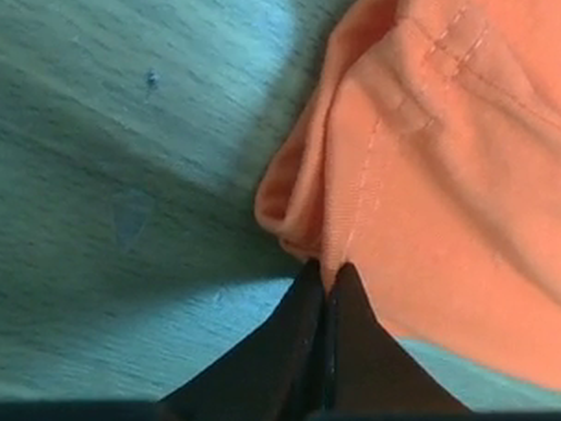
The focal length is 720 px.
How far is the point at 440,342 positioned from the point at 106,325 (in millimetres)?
79

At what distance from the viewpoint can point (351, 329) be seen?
0.343 ft

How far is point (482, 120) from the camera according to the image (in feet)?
0.469

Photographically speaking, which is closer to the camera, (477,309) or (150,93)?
(150,93)

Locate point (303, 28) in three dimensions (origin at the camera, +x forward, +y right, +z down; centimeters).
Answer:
(13.1, 0.4, -3.3)

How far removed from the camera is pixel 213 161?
137 millimetres

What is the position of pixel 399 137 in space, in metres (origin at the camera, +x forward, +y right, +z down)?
(0.143, 0.024, -0.015)

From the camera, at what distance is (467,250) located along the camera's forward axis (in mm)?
162

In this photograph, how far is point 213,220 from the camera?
14.2 cm

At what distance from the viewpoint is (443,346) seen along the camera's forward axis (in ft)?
0.572

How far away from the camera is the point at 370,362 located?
0.092 m

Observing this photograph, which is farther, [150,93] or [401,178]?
[401,178]

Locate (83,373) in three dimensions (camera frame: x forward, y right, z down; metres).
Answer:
(0.147, -0.038, 0.032)

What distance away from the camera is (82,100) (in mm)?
124

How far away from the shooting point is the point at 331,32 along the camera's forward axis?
133 millimetres

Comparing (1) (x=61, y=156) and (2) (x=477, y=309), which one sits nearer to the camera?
(1) (x=61, y=156)

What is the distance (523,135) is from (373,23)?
41 millimetres

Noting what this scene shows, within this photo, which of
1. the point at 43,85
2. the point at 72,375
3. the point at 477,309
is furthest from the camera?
the point at 477,309

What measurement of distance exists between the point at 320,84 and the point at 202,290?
0.157 feet

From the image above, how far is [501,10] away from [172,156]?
72mm

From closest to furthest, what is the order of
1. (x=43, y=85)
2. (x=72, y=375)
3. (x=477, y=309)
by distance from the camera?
(x=43, y=85) → (x=72, y=375) → (x=477, y=309)

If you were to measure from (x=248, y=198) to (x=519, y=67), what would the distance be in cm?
6.1

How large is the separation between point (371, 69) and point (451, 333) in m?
0.073
